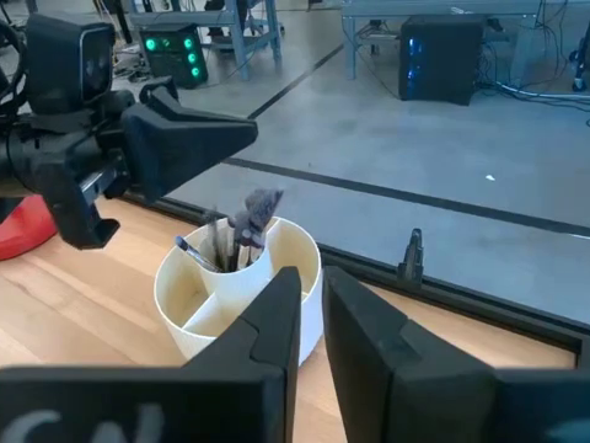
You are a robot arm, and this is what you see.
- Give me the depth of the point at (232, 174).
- ~2.24m
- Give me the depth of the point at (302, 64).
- ~3.44m
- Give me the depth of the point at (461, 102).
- ~2.63m
